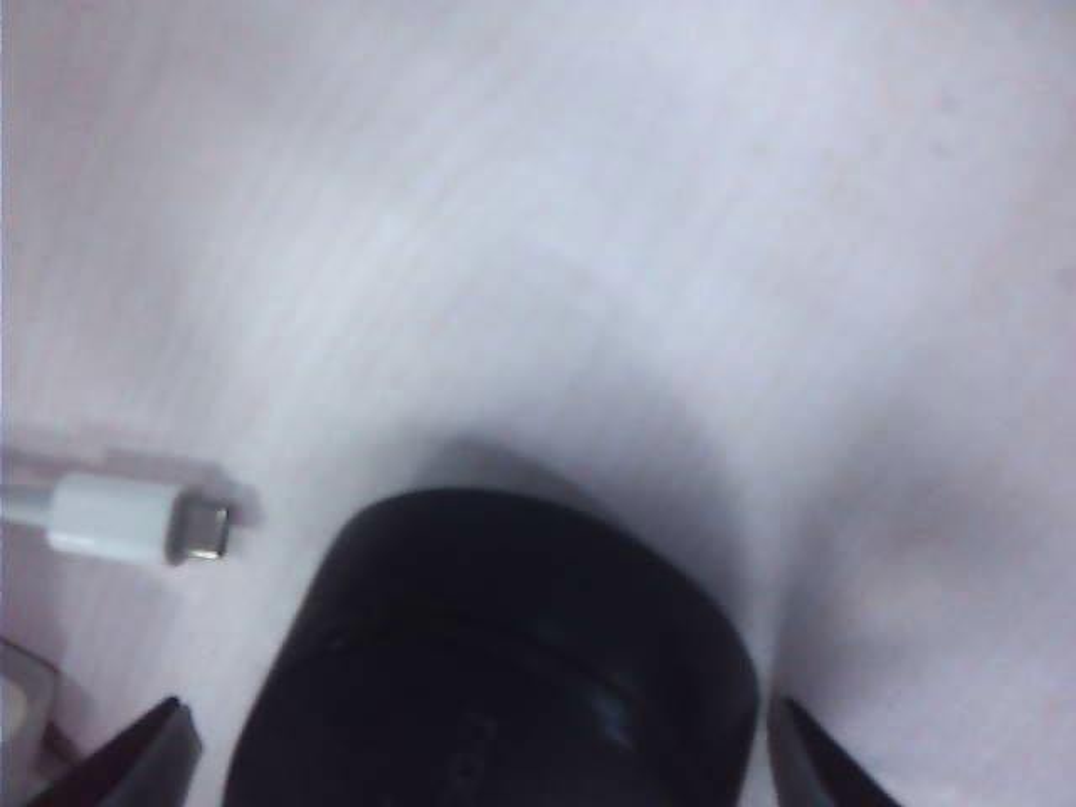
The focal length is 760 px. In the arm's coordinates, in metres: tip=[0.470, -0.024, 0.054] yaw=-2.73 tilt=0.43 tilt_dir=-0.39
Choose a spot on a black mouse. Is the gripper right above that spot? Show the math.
Black mouse: pixel (496, 663)
Going straight down, the gripper lands at: (477, 711)
Error right in the image ≈ 0.007 m
Error up in the image ≈ 0.013 m
Image right, in the arm's axes = (cos(yaw), sin(yaw)) = (cos(-2.73), sin(-2.73)) = (-0.916, -0.400)
Image up, in the arm's axes = (-sin(yaw), cos(yaw)) = (0.400, -0.916)
Move = error right × image right + error up × image up = 0.007 × (-0.916, -0.400) + 0.013 × (0.400, -0.916) = (-0.001, -0.015) m
Target = tip + move = (0.470, -0.024) + (-0.001, -0.015) = (0.469, -0.039) m
Length of the move = √((-0.001)² + (-0.015)²) = 0.015 m
Lined up (within 0.02 m)? 0.015 < 0.02, so yes
